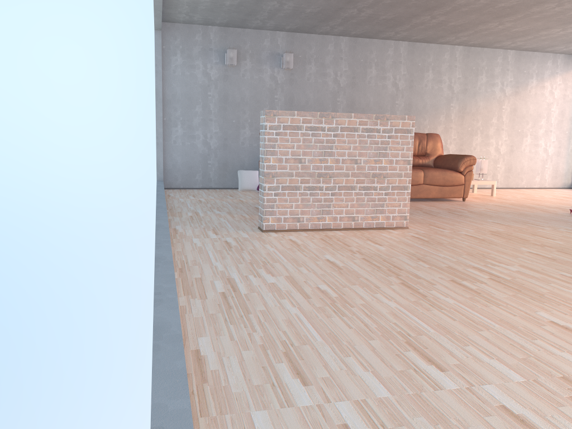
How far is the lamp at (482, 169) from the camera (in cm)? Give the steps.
Edges: (482, 157), (480, 180)
Actual span ~ 36.8 cm
Span in the image = sqrt((482 - 480)**2 + (180 - 157)**2) = 23 px
Focal length ~ 500 px
Depth = focal length * actual span / span in the image = 500 * 36.8 / 23 = 800.0 cm
